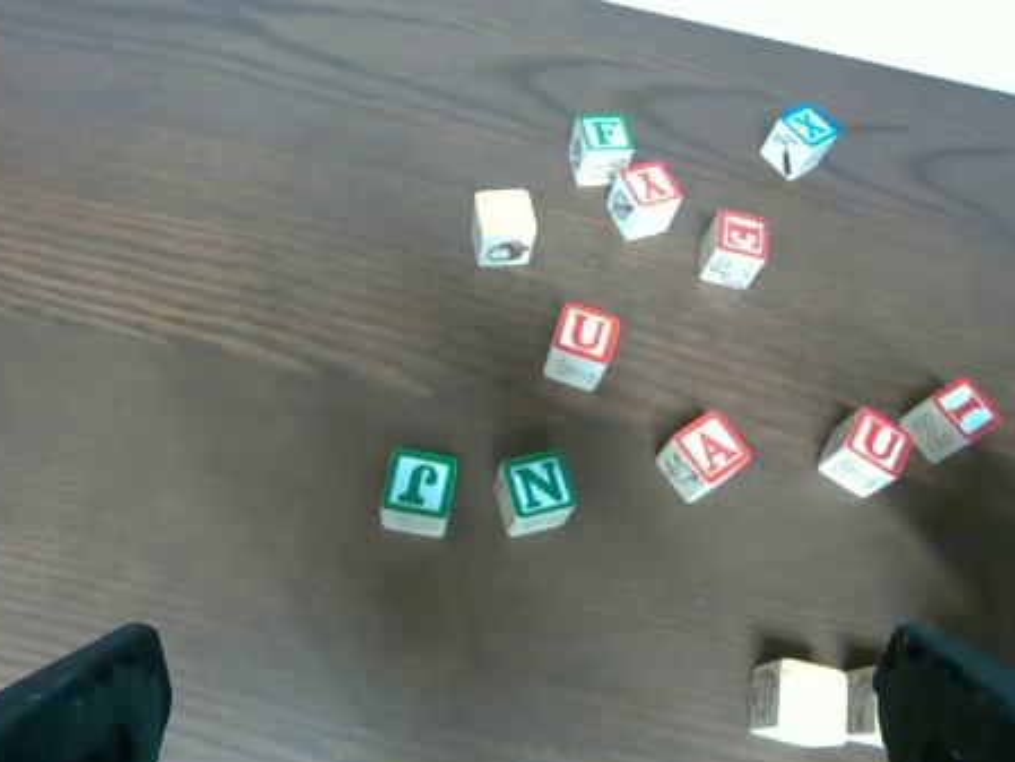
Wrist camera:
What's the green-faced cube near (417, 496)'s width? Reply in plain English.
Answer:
Close to 30 mm.
